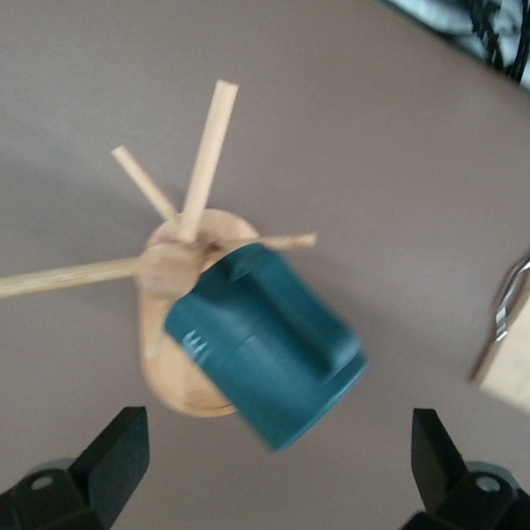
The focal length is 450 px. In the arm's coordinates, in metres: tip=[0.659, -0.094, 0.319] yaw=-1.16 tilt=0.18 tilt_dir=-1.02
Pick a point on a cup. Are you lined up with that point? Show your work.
Cup: pixel (265, 344)
Going straight down, the gripper lands at: (265, 379)
Gap right in the picture ≈ 0.000 m
Gap up in the picture ≈ 0.017 m
Picture right, in the arm's axes = (cos(yaw), sin(yaw)) = (cos(-1.16), sin(-1.16)) = (0.399, -0.917)
Picture up, in the arm's axes = (-sin(yaw), cos(yaw)) = (0.917, 0.399)
Move = gap right · picture right + gap up · picture up = 0.000 · (0.399, -0.917) + 0.017 · (0.917, 0.399) = (0.016, 0.007) m
New position = tip + move = (0.659, -0.094) + (0.016, 0.007) = (0.675, -0.087) m
Distance to move = √(0.016² + 0.007²) = 0.017 m
Lined up (within 0.02 m)? 0.017 < 0.02, so yes
